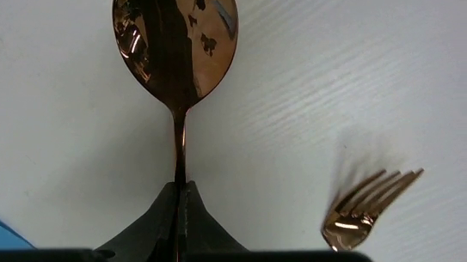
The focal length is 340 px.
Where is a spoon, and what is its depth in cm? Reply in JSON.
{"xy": [175, 10], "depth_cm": 10.8}
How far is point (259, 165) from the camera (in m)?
0.156
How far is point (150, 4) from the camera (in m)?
0.108
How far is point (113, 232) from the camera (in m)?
0.174
